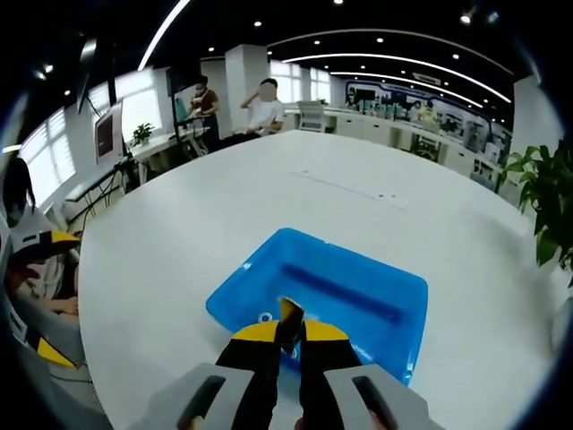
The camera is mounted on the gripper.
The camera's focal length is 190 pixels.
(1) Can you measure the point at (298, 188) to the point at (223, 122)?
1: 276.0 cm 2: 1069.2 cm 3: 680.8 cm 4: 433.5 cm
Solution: 4
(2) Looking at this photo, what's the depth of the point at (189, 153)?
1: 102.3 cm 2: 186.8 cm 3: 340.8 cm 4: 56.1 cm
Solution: 2
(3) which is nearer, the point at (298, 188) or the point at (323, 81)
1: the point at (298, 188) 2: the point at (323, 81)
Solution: 1
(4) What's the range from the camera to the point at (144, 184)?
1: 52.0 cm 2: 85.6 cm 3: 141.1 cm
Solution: 1
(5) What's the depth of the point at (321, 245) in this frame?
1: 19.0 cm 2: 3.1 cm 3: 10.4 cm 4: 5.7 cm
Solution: 1
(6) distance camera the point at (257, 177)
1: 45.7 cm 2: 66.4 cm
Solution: 1
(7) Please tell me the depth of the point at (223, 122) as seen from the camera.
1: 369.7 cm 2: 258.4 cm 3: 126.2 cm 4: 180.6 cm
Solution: 1
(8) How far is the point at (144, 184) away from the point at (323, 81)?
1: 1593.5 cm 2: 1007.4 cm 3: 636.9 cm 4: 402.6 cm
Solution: 3
